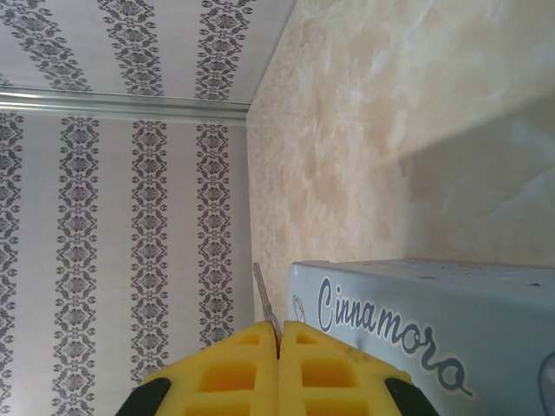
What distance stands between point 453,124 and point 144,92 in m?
0.659

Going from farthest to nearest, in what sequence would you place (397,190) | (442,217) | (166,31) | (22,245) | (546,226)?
1. (22,245)
2. (166,31)
3. (397,190)
4. (442,217)
5. (546,226)

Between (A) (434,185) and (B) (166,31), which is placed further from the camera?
(B) (166,31)

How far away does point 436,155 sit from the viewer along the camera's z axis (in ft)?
0.603

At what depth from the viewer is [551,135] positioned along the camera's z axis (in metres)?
0.126

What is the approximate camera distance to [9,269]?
0.629 m

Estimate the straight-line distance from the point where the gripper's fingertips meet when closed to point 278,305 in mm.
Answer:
415

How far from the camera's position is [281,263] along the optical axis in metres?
0.483

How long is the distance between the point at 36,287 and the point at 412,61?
72.8 cm

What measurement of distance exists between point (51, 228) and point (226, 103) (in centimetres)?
43.5

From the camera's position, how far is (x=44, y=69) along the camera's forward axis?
23.29 inches

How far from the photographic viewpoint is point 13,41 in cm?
51.4

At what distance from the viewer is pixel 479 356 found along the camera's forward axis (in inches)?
3.00

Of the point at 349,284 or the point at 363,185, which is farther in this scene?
the point at 363,185

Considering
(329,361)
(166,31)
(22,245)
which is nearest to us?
(329,361)

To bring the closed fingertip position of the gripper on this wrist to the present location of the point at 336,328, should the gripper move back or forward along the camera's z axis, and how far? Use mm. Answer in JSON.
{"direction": "forward", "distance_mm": 41}

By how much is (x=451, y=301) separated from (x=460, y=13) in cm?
15.2

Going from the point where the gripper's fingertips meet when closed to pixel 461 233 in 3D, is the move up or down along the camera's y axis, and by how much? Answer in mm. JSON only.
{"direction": "up", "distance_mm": 25}

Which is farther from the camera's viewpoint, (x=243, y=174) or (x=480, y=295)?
(x=243, y=174)

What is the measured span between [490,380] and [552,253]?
0.080 m

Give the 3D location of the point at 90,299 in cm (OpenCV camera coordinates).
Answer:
(-36.4, 17.1, 65.9)

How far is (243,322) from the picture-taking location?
2.384ft

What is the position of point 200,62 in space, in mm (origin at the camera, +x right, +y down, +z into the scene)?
(-135, -262, 597)

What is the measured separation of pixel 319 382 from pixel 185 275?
676 mm

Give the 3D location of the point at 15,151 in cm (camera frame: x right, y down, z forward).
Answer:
(-51.0, -11.8, 65.6)

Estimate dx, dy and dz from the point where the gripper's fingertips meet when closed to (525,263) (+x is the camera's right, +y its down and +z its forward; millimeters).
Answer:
(99, -15, 43)

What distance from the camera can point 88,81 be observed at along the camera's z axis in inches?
25.05
